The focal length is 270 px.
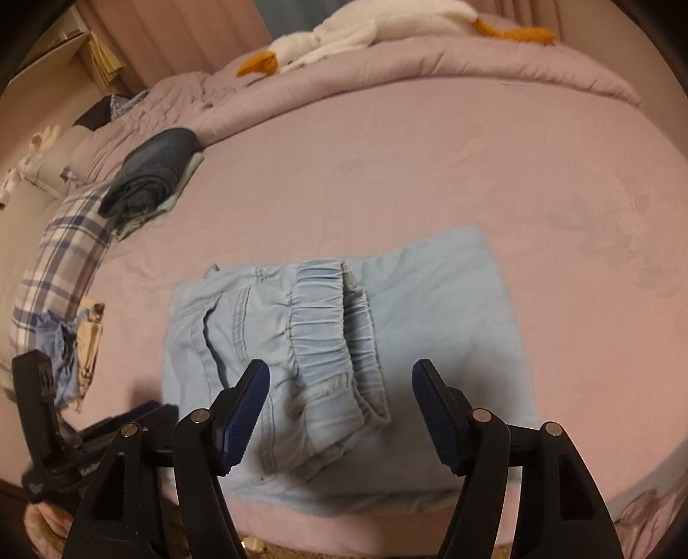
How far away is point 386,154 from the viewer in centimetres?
28.7

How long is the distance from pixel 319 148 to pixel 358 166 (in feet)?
0.306

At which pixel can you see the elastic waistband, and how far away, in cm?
(326, 318), 14.6 cm

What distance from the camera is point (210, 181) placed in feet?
1.367

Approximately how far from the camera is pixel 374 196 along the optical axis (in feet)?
0.839

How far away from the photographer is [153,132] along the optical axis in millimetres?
628

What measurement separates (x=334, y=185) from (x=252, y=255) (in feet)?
0.395

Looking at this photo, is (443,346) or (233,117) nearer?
(443,346)

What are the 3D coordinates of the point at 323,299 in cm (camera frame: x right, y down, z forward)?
(-1.1, 0.2, 15.0)

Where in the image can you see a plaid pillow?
(64, 249)

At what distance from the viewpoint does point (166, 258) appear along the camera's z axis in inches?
13.26

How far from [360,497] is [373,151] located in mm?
350

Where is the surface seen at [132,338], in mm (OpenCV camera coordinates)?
(-294, 60, 281)

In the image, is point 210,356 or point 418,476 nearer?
point 418,476

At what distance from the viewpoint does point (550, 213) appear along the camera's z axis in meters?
0.184

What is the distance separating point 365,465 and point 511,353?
110 mm

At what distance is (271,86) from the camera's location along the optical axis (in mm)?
440

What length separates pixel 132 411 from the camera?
184 mm

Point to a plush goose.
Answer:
(344,34)

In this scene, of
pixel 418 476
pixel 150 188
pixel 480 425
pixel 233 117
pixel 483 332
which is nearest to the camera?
pixel 480 425
